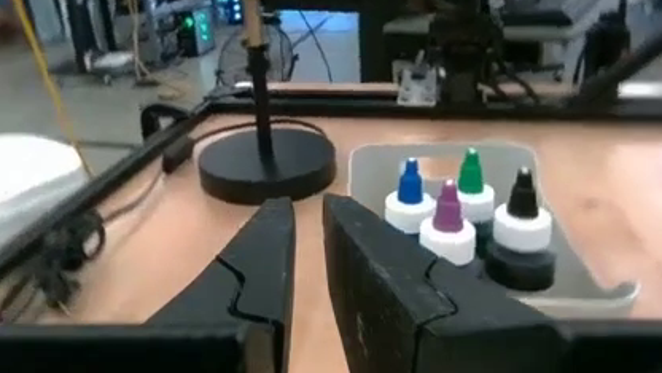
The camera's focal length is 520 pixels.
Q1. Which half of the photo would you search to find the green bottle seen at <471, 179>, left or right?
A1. right

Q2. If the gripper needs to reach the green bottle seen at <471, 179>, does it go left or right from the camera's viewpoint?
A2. right

